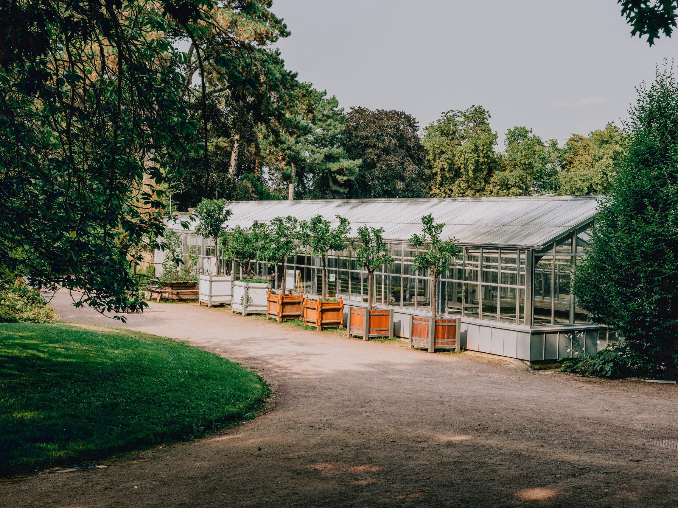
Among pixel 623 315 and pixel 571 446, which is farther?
pixel 623 315

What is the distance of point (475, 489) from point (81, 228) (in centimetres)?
579

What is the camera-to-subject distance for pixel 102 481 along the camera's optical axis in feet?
24.2

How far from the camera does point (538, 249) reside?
1748 cm

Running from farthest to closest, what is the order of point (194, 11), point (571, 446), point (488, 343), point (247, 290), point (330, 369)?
point (247, 290) → point (488, 343) → point (330, 369) → point (571, 446) → point (194, 11)

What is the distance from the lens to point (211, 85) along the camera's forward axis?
32384mm

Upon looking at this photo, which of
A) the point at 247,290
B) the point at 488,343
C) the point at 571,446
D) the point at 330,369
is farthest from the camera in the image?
the point at 247,290

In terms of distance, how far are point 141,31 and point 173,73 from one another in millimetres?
1023

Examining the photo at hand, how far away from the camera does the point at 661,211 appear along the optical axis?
1598cm

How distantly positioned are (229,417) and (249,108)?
17.6 meters

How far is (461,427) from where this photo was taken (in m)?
10.2

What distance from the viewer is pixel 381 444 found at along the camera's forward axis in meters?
9.02

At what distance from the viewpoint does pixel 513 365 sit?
17.4m

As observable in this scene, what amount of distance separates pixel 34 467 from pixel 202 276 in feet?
69.0

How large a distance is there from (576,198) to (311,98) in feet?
60.8

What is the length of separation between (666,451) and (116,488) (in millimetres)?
7132

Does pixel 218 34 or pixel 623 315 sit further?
pixel 623 315

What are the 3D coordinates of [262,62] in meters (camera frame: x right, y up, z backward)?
(-2.88, 7.25, -24.44)

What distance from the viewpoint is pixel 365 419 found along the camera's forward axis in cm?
1072

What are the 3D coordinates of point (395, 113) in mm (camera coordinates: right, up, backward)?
(5083, 12647, -58236)

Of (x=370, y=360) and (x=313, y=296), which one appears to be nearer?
(x=370, y=360)

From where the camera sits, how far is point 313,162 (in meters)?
53.7

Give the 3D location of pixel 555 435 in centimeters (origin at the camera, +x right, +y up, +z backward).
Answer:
(325, -272, -980)
